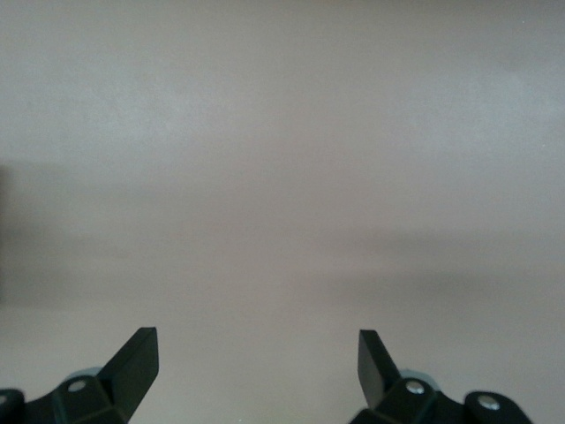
- What's the depth to pixel 500,102?
Options: 20.1 cm | 87.9 cm | 53.8 cm | 32.9 cm
- 53.8 cm
- Determine whether pixel 92,366 is positioned at a distance of less than 85 cm from the camera.
Options: Yes | No
- Yes
- Need depth of pixel 418,158 from the camera.
Options: 55.2 cm | 26.2 cm
- 55.2 cm
- what depth is pixel 191,126 at
Options: 112.0 cm | 26.2 cm | 54.1 cm
- 54.1 cm
- camera to pixel 459,226 distance pls
Options: 57.0 cm | 39.9 cm | 81.4 cm
- 57.0 cm
- Estimate the camera's range to pixel 258,141.
Options: 33.8 cm | 54.6 cm
- 54.6 cm
